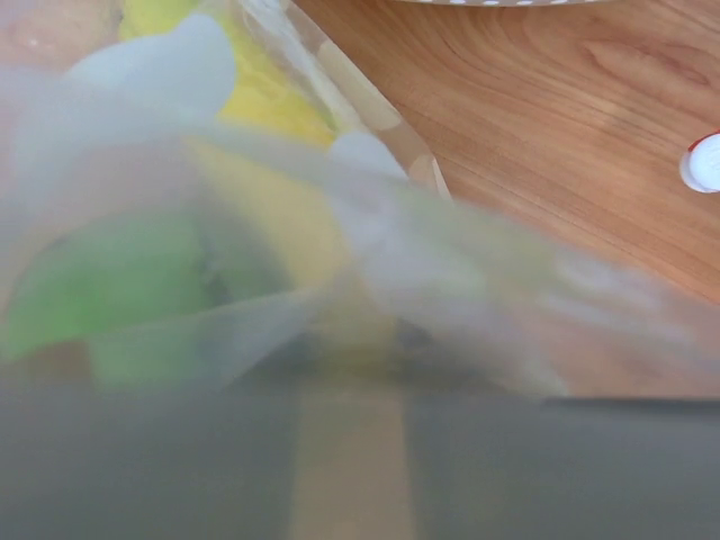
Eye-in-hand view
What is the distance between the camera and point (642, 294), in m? 0.174 m
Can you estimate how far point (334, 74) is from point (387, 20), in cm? 2.9 cm
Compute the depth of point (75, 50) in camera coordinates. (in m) 0.179 m
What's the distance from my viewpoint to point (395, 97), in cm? 17.1 cm
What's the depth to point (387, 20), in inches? 6.6 in
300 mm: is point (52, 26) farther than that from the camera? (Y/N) N
